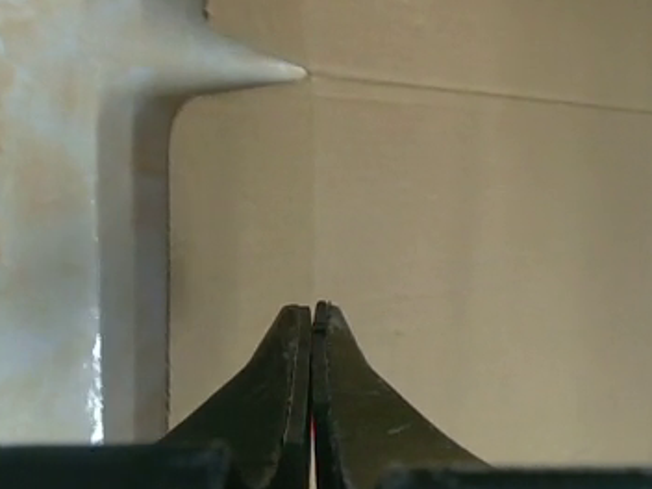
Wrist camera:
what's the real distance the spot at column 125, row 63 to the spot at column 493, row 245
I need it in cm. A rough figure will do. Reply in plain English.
Straight-line distance, the spot at column 125, row 63 to the spot at column 493, row 245: 15 cm.
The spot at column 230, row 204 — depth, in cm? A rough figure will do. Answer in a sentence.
In camera coordinates, the spot at column 230, row 204 has a depth of 19 cm.
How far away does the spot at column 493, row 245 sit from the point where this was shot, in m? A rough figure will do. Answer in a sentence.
Measured from the camera, the spot at column 493, row 245 is 0.27 m away.
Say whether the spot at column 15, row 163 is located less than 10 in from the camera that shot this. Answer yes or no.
Yes
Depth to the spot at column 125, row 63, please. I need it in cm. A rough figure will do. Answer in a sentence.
Relative to the camera, the spot at column 125, row 63 sits at a depth of 17 cm.
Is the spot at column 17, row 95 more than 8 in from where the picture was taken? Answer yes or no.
No
